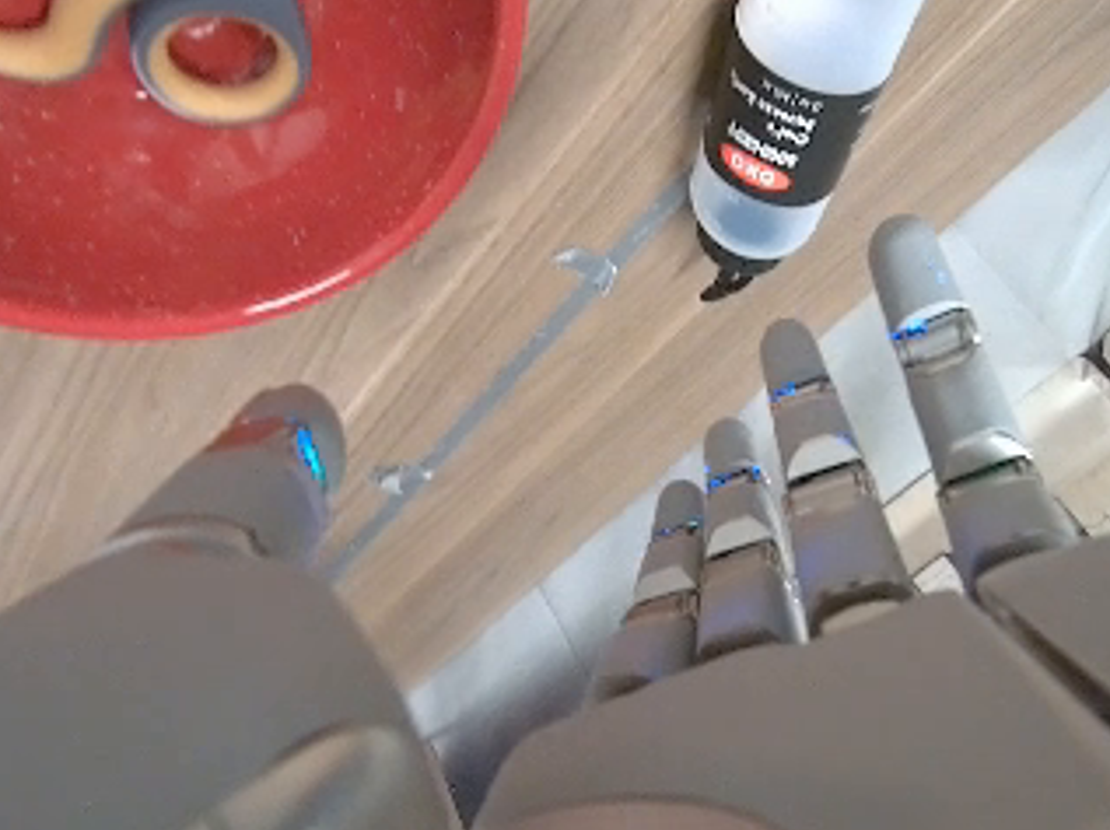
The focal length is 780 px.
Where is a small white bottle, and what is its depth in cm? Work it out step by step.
Position in the image: (810, 22)
Endpoints: (733, 17), (886, 78)
Span in the image = sqrt((886 - 733)^2 + (78 - 17)^2) = 165 px
Actual span: about 5.6 cm
Distance = focal length * actual span / span in the image = 780 * 5.6 / 165 = 26.5 cm
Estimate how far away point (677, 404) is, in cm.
58.4
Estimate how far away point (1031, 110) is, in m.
0.485
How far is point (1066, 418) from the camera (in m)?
0.517
